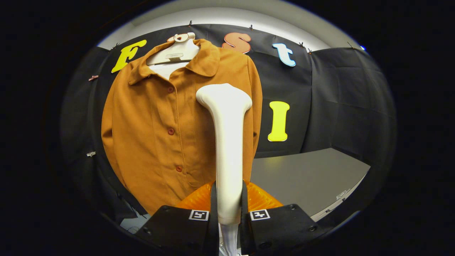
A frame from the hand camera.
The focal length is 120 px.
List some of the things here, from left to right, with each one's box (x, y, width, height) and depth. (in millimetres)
brown button-up jacket: [101, 39, 161, 176]; 212 mm
yellow letter: [268, 101, 22, 41]; 716 mm

